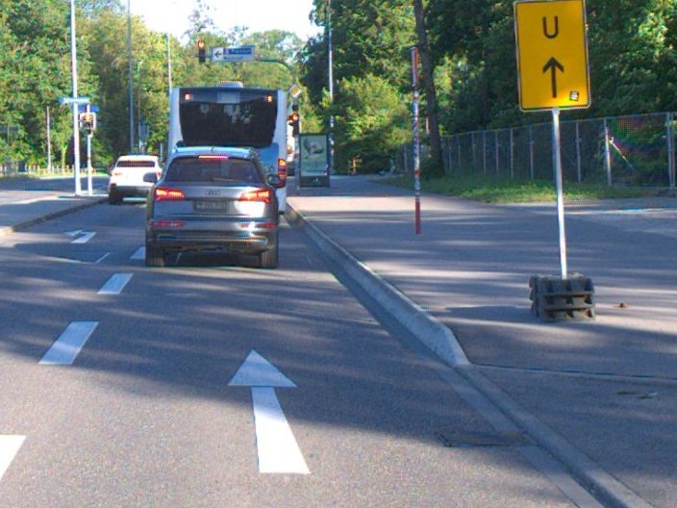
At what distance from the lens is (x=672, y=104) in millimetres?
42641

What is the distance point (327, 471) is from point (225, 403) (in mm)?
2098

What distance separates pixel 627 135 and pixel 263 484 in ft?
119

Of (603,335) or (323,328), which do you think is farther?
(323,328)

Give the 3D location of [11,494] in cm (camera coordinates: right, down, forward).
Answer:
(-150, 105, 709)

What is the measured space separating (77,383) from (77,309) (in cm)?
508

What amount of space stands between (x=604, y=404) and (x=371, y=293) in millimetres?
8084

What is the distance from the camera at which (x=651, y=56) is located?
42669 mm

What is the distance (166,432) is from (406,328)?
5.67 metres

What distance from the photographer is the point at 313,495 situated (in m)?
7.26

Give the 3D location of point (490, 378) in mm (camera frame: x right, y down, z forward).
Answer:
(1075, 836, 11160)

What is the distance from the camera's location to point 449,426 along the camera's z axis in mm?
9344

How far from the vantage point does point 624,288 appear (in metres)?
15.4

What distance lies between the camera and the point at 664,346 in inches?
462

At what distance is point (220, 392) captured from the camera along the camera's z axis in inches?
404

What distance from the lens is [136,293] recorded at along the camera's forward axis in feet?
56.9

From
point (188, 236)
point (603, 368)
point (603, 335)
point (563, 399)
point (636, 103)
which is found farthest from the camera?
point (636, 103)

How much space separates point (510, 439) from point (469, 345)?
11.6ft

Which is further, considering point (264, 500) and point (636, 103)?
point (636, 103)

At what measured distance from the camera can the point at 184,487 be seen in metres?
7.37

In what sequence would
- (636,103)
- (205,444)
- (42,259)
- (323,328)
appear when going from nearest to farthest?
(205,444) → (323,328) → (42,259) → (636,103)

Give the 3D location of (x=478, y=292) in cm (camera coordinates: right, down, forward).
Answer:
(138, 36, 1554)

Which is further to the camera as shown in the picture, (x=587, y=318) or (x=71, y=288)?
(x=71, y=288)
